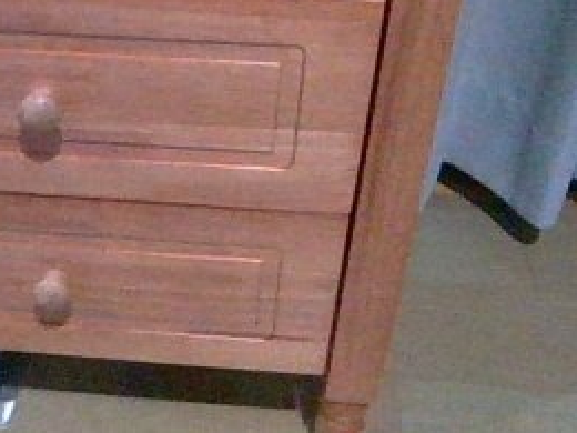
Prompt: Depth estimate for the surface at (x=287, y=405), please. In mm, please.
Response: 763

Prompt: What's the depth of the nightstand at (x=420, y=14) in this frame? In mm, please.
Response: 474

Prompt: Find the depth of the surface at (x=484, y=225). In mm, please.
Response: 973

